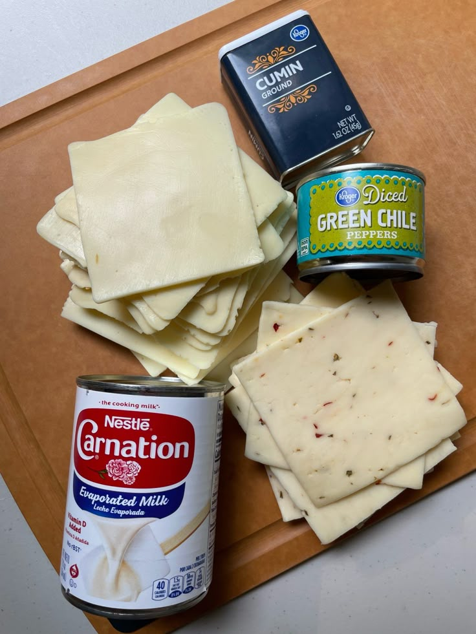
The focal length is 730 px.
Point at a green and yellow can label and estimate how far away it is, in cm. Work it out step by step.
Pixel: (361, 214)
Edge pixels: (297, 220), (424, 208)
Span in the image = √((424 - 297)² + (220 - 208)²) = 128 px
True span ≈ 5.9 cm
Distance from the camera = focal length × true span / span in the image = 730 × 5.9 / 128 = 33.6 cm
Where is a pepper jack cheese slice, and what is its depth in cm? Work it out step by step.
Pixel: (352, 397)
Edge pixels: (271, 432), (432, 362)
Span in the image = √((432 - 271)² + (432 - 362)²) = 176 px
True span ≈ 9.0 cm
Distance from the camera = focal length × true span / span in the image = 730 × 9.0 / 176 = 37.3 cm
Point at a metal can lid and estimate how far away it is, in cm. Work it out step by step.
Pixel: (147, 384)
Edge pixels: (76, 380), (224, 390)
Span in the image = √((224 - 76)² + (390 - 380)²) = 148 px
True span ≈ 6.7 cm
Distance from the camera = focal length × true span / span in the image = 730 × 6.7 / 148 = 33.0 cm
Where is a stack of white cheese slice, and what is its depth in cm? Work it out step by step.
Pixel: (173, 239)
Edge pixels: (150, 109), (196, 380)
Span in the image = √((196 - 150)² + (380 - 109)²) = 275 px
True span ≈ 13.5 cm
Distance from the camera = focal length × true span / span in the image = 730 × 13.5 / 275 = 35.8 cm
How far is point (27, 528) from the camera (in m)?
0.412
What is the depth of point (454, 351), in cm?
39.9
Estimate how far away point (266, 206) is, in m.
0.356
